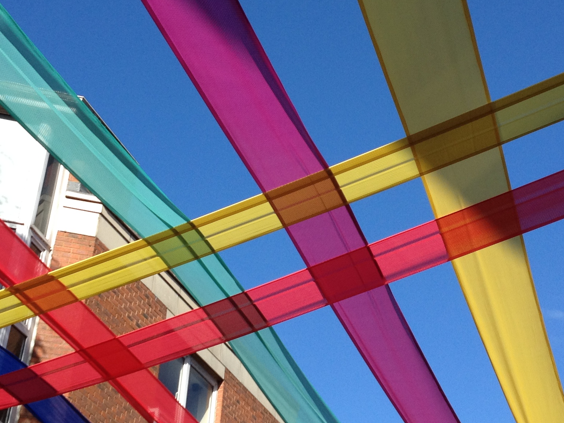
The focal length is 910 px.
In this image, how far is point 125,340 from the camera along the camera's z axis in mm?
5288

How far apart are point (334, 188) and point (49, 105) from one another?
1.38 meters

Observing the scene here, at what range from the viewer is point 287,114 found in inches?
159

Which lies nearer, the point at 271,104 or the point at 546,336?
the point at 271,104

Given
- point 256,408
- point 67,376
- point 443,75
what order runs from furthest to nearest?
1. point 256,408
2. point 67,376
3. point 443,75

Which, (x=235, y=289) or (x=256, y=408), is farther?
(x=256, y=408)

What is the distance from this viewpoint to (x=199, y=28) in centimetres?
374

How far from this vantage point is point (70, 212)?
33.1ft

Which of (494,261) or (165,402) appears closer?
(494,261)

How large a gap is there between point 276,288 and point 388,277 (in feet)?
1.98

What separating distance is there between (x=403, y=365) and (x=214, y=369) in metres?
6.18

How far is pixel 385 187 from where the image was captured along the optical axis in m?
4.29

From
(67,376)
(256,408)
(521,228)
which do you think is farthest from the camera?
(256,408)

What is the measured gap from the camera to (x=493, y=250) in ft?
15.8

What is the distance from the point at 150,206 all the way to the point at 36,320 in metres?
4.93

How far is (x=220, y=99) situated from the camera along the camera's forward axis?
400cm

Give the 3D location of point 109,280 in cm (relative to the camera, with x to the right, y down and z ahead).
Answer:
(-89, 36, 477)

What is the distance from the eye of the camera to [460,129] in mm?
4088

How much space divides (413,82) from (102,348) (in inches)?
101

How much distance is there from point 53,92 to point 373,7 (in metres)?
1.56

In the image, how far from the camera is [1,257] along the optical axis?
478cm

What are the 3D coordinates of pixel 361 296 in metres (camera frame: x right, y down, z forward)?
(0.44, 0.47, 5.03)

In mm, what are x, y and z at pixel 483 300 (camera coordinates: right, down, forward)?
(1154, 509, 5168)
